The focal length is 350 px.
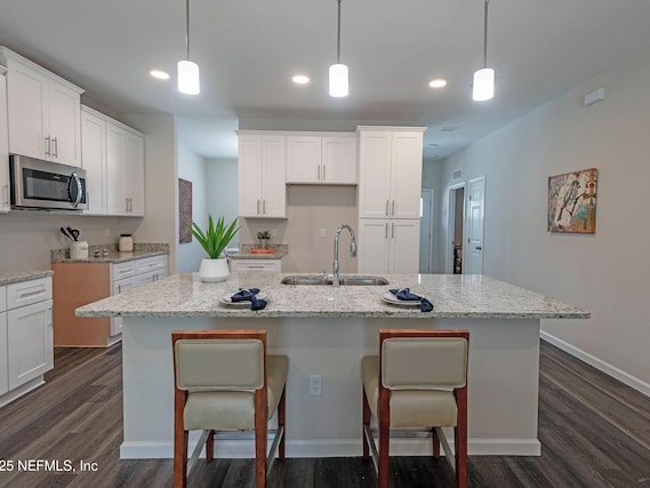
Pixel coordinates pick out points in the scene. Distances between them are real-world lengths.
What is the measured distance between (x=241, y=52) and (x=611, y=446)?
3.82 metres

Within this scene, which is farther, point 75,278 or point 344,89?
point 75,278

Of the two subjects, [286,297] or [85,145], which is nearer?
[286,297]

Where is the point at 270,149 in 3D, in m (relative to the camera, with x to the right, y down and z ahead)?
(-0.68, -1.20, 4.47)

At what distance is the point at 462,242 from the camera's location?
6.55 metres

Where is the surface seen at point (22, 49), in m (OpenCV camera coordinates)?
(-2.52, -1.62, 3.03)

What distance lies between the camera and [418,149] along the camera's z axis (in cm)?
432

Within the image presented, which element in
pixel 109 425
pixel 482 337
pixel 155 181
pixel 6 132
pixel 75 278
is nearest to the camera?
pixel 482 337

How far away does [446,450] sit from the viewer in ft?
5.22

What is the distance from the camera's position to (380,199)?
14.3ft

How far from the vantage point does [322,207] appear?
4840 mm

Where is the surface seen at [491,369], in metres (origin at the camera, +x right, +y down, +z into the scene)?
(0.93, 0.70, 1.93)

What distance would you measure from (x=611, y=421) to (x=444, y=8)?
2977 millimetres

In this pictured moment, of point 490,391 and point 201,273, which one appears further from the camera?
point 201,273

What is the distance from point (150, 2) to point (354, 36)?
1.41 meters

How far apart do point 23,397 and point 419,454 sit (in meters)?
2.88

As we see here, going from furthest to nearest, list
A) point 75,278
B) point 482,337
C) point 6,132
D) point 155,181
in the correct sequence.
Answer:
point 155,181 > point 75,278 > point 6,132 > point 482,337

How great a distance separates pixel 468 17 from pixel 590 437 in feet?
9.33

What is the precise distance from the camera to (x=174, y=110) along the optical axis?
4.53m

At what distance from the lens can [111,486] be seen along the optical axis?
178 cm

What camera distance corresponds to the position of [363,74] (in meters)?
3.33

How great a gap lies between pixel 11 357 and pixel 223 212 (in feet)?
18.3

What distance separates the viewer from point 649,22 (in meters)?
2.37
